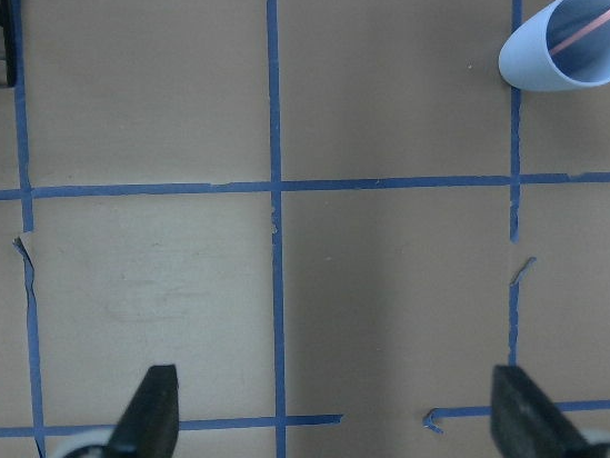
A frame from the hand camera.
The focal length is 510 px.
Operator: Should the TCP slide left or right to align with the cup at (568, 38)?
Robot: right
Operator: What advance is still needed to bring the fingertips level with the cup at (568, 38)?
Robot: about 32.6 cm
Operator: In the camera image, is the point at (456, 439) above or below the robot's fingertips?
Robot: below
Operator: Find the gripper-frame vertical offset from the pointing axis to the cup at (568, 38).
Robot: 16.5 cm up
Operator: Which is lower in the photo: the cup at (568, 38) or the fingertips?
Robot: the fingertips
